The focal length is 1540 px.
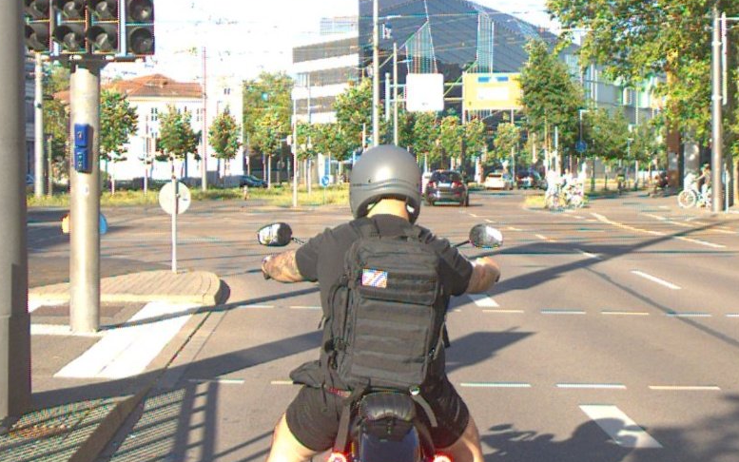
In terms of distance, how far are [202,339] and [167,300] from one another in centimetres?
350

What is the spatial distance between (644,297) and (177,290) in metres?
5.78

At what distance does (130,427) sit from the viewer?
9.13 metres

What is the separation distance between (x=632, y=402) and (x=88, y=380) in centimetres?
379

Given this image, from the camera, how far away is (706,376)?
11.6 metres

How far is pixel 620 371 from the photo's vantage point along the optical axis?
467 inches

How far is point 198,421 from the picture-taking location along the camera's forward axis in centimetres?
940

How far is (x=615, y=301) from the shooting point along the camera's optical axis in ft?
60.1

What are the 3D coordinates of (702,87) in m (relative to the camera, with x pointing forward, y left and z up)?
(65.36, -14.19, 5.81)

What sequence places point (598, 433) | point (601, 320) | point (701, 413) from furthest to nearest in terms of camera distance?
point (601, 320) → point (701, 413) → point (598, 433)

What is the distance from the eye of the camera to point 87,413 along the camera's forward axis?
28.8ft

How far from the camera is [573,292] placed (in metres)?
19.5

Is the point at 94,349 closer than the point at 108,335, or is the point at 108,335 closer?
the point at 94,349

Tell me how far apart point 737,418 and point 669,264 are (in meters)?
15.4

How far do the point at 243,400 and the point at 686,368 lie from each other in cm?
390

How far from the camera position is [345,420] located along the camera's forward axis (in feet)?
17.3

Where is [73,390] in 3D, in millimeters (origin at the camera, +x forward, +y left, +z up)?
(10204, 1958, -1003)

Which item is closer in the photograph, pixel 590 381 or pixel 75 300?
pixel 590 381

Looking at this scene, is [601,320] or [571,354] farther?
[601,320]

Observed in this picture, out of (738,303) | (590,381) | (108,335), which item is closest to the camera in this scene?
(590,381)

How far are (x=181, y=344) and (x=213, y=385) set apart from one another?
7.30 ft

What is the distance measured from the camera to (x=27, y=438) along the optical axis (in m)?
8.06

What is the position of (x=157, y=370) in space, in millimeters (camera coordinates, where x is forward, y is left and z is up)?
(11422, 1573, -981)
